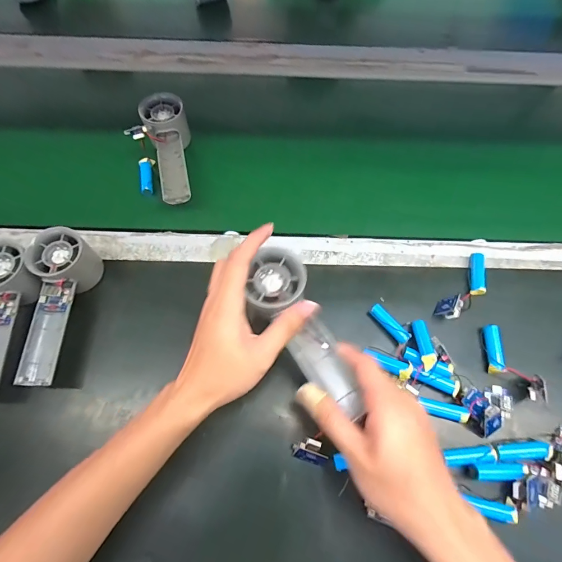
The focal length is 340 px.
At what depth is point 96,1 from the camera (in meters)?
0.89

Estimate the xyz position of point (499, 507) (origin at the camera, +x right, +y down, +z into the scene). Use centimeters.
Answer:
(19.5, 20.3, 30.4)

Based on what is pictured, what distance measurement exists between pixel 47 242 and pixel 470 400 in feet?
1.52

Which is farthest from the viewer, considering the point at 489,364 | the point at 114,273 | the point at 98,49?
the point at 98,49

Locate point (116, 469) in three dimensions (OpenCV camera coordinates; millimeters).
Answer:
(-123, 141, 254)

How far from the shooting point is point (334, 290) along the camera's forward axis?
1.343 feet

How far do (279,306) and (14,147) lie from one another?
831mm

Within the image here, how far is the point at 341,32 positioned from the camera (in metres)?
1.01

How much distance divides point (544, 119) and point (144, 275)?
117.6cm

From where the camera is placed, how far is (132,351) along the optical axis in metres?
0.38

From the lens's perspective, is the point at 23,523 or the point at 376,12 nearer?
the point at 23,523

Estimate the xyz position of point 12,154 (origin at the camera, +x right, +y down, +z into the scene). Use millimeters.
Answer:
(-606, -285, 768)

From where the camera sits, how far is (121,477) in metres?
0.26

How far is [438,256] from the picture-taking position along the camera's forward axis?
1.379 feet

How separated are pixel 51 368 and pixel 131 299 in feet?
0.32

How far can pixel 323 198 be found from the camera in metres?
0.70

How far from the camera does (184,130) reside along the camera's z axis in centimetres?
46.2

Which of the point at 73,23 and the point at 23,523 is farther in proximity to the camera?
the point at 73,23

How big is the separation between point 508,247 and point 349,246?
0.664ft

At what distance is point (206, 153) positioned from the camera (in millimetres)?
649

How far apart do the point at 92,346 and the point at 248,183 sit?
1.364ft

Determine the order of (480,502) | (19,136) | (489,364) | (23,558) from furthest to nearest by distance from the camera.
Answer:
1. (19,136)
2. (489,364)
3. (480,502)
4. (23,558)

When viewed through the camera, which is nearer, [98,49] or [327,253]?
[327,253]
